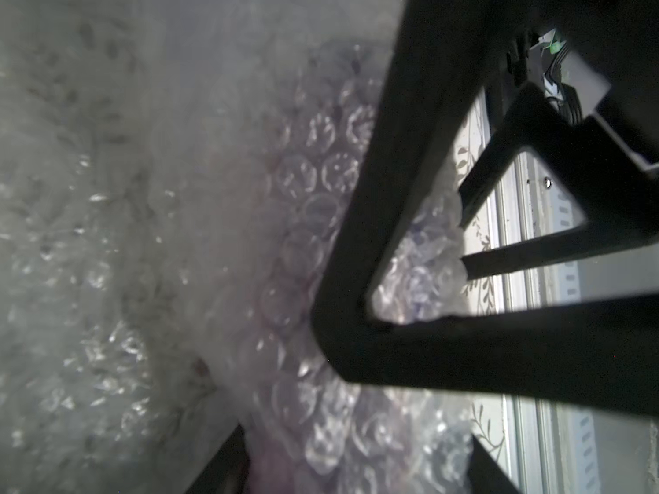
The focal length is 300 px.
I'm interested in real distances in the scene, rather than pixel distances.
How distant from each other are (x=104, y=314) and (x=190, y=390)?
0.105 feet

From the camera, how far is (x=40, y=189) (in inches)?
3.26

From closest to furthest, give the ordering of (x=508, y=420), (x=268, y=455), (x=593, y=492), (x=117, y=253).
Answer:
(x=268, y=455) < (x=117, y=253) < (x=508, y=420) < (x=593, y=492)

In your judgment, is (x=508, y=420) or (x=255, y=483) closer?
(x=255, y=483)

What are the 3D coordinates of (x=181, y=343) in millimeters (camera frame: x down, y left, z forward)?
(28, 45, 94)

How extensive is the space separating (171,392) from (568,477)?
0.28 m

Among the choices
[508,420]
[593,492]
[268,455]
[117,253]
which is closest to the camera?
[268,455]

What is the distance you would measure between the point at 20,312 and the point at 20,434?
2.7cm

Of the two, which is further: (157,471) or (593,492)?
(593,492)

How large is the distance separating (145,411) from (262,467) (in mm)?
42

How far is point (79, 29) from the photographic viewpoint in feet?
0.30

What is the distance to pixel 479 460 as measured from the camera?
0.221ft

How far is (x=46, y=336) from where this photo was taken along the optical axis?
80 mm

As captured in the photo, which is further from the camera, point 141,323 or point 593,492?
point 593,492

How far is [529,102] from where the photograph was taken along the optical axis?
98 mm

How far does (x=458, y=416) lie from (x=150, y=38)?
137 mm

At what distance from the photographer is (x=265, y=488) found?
0.223 feet

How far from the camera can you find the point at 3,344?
76 millimetres

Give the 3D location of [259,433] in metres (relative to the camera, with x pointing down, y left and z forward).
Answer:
(0.041, 0.016, 0.070)

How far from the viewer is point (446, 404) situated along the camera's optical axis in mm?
69

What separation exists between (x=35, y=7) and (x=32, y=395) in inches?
3.76

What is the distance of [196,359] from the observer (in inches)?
3.78

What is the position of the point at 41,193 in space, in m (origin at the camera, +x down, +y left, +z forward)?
(-0.013, 0.075, 0.083)
